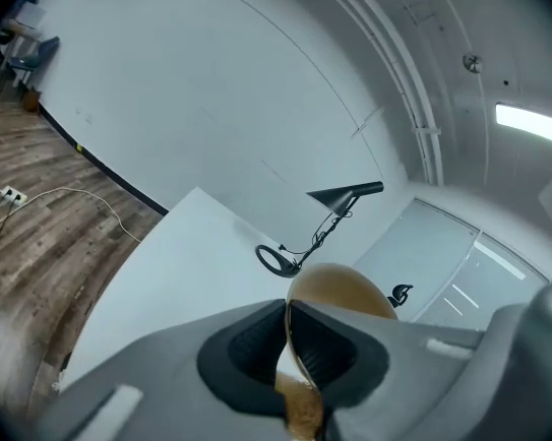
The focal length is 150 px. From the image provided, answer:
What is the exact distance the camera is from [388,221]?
202.8cm

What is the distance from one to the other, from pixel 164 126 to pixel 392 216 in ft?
9.984

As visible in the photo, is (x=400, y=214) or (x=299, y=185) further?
(x=400, y=214)

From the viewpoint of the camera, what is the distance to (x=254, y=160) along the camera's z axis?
1389 mm

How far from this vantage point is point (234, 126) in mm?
1224

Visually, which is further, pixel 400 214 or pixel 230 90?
pixel 400 214

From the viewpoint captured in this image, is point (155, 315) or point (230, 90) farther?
point (230, 90)

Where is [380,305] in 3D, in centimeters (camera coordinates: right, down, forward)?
(10.9, 8.9, 12.7)

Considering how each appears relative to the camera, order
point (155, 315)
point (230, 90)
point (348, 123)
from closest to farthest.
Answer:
point (155, 315)
point (230, 90)
point (348, 123)

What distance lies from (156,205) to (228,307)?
1.564 meters

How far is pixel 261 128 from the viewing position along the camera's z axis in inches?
50.54

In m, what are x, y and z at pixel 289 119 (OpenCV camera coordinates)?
(0.116, -0.961, 1.300)

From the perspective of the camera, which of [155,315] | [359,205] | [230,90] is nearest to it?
[155,315]

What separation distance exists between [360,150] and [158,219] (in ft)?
7.610

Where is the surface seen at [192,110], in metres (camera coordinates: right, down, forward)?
(-0.725, -0.950, 1.076)

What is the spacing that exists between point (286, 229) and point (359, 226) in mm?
1051

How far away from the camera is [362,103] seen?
1365 mm

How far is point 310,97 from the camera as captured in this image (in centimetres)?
124.4

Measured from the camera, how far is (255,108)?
1196mm

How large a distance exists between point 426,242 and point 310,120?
2.025 meters

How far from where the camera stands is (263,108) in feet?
3.971

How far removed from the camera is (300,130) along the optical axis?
136.6 centimetres

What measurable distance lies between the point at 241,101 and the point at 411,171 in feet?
8.695
